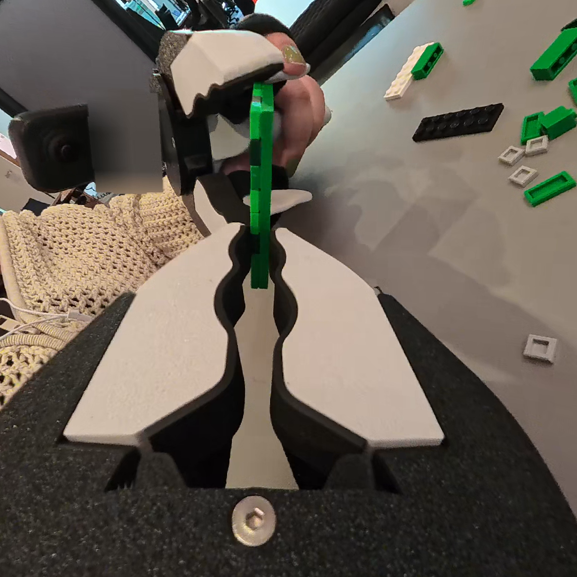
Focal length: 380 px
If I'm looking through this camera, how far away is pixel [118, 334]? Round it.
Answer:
Approx. 8cm
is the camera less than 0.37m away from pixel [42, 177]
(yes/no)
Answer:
Yes
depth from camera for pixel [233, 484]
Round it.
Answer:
Approx. 20cm
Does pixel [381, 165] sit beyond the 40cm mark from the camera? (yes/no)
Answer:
No
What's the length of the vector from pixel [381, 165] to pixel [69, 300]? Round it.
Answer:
Approx. 26cm
